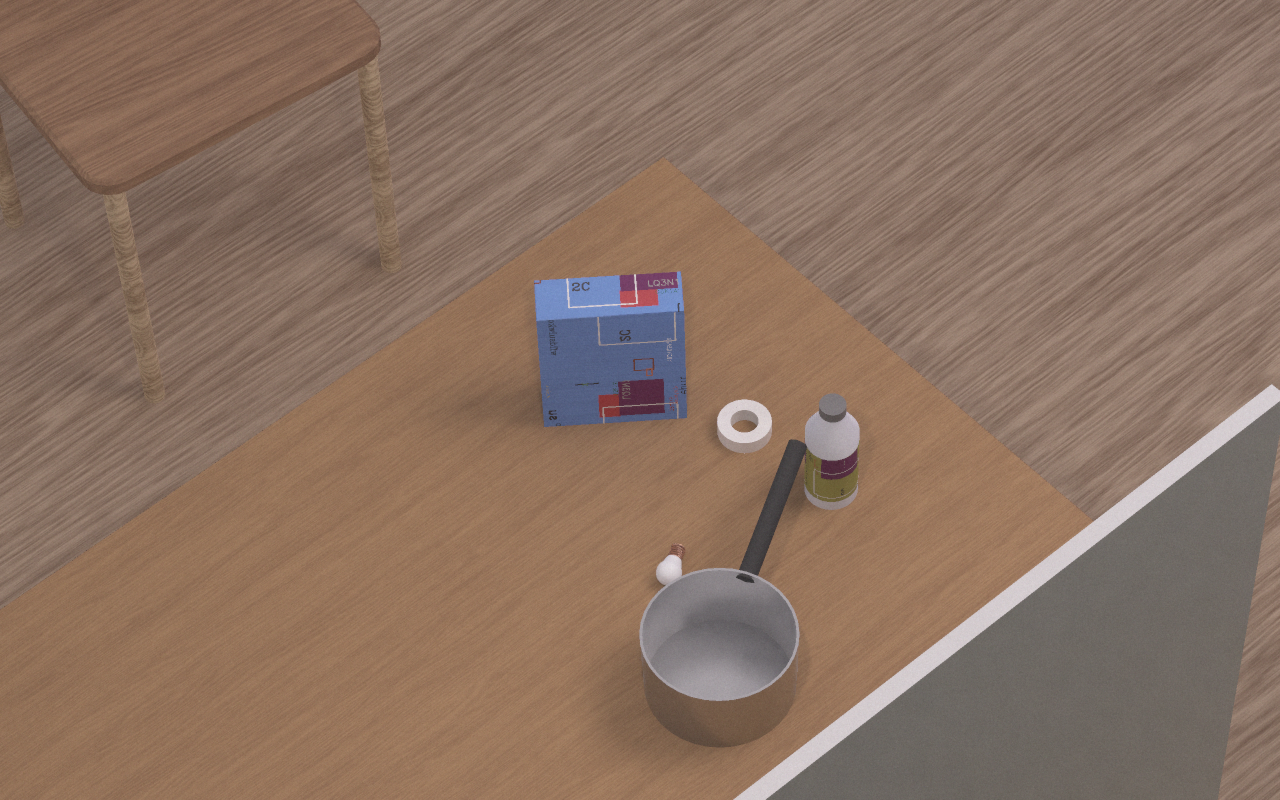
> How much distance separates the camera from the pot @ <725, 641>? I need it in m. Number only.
4.32
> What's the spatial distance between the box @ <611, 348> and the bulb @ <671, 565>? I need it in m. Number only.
0.25
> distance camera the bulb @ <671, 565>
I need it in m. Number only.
4.35
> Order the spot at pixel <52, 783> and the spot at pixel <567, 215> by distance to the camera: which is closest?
spot at pixel <52, 783>
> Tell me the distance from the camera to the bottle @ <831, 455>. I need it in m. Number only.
4.35
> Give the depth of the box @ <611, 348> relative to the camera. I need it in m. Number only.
4.40
